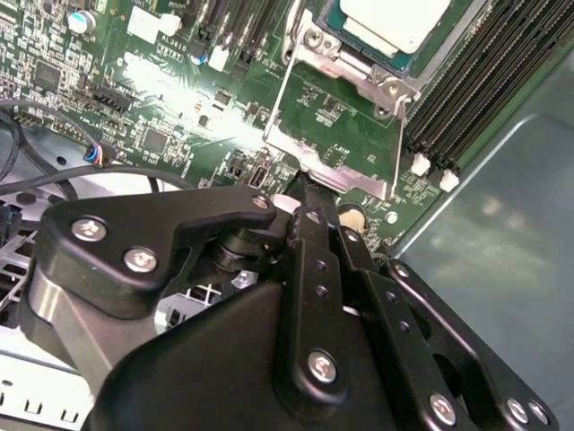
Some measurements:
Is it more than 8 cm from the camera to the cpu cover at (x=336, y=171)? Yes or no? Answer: yes
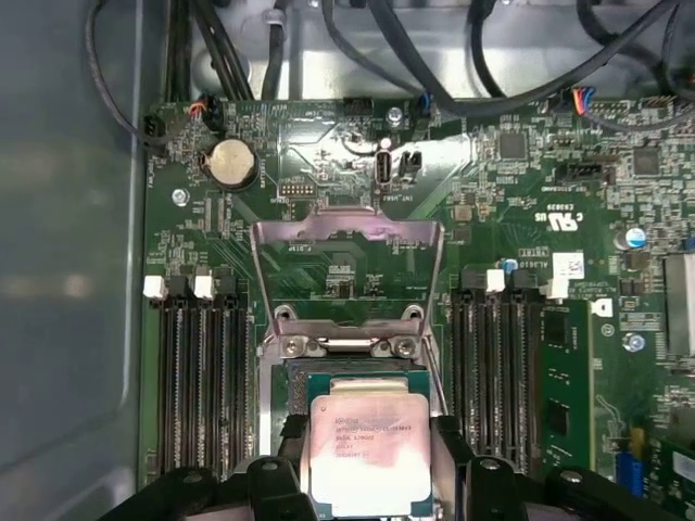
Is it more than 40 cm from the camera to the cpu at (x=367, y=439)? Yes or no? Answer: no
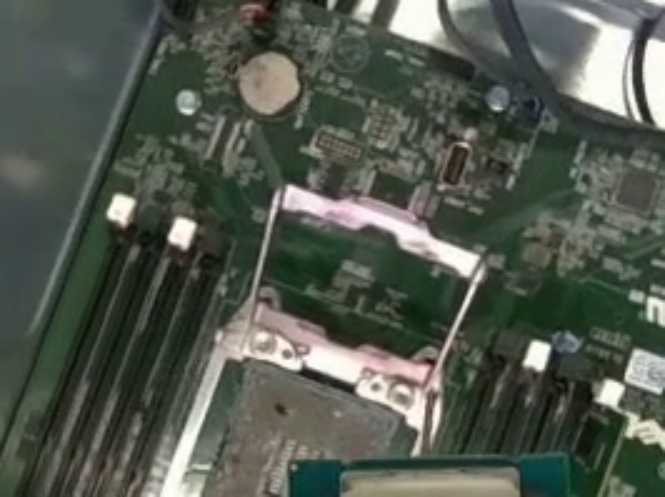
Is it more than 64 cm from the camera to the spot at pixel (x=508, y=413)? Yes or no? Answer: no
